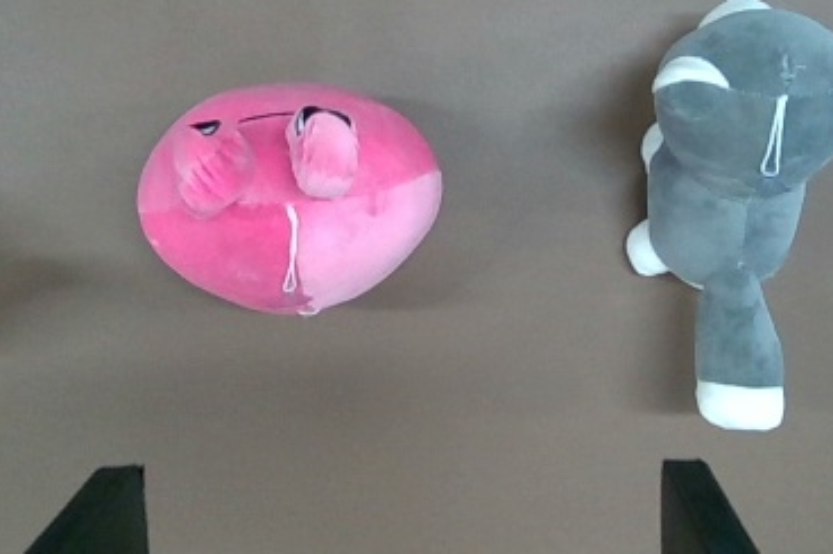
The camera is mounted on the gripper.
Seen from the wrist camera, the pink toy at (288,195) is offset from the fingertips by 8.3 cm left.
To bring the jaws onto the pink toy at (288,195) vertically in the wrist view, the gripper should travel 0.2 cm up.
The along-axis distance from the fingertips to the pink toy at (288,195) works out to 32.7 cm.
